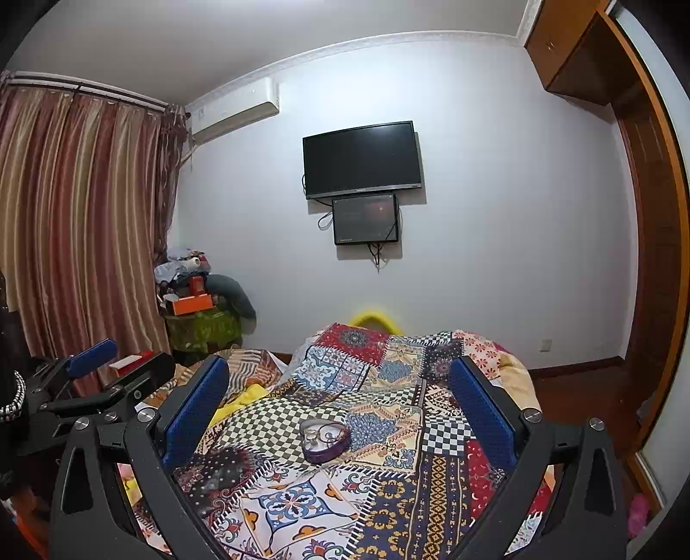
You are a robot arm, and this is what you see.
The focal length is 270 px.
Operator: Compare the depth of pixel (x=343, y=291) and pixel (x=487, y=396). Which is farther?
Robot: pixel (x=343, y=291)
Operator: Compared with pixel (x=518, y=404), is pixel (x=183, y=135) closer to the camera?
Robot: no
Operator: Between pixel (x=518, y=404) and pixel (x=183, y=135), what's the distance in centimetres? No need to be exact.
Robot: around 292 centimetres
